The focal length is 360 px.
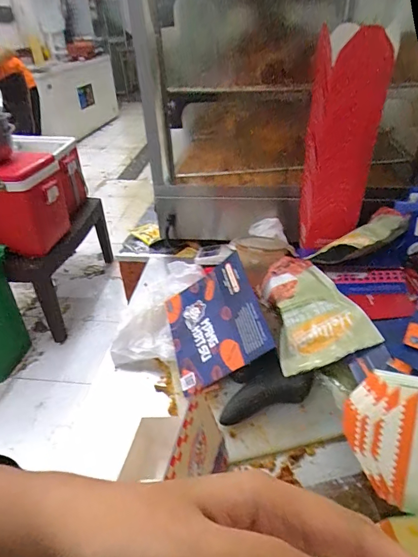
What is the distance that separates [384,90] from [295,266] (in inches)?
12.57

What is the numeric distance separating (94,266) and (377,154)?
2.15 meters

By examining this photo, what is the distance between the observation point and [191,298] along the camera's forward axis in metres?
0.60

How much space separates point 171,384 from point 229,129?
70.6 centimetres

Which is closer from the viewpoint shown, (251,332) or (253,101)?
(251,332)

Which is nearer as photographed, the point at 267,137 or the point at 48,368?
the point at 267,137

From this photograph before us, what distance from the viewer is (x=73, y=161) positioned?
210.8cm

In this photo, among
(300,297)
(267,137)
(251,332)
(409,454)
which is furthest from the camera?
(267,137)

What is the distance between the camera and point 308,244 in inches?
30.51

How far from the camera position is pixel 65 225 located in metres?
2.04

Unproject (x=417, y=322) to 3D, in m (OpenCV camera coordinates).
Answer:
(0.262, 0.055, 0.452)

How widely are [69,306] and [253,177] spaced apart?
5.296 ft

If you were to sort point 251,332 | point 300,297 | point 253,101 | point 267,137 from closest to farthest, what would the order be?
point 251,332, point 300,297, point 253,101, point 267,137

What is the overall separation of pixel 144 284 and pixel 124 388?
24.5cm

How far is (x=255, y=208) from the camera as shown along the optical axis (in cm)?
86.8

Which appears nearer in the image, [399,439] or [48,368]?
[399,439]

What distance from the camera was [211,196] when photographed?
2.809 feet

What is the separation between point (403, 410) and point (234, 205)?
63.8 cm

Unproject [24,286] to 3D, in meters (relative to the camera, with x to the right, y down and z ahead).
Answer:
(-1.183, 0.052, 2.310)

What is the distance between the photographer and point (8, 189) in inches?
63.83

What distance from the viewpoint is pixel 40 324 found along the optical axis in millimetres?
2053

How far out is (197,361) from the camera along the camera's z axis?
1.781ft

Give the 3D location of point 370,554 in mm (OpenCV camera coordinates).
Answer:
(59, 101, 131)
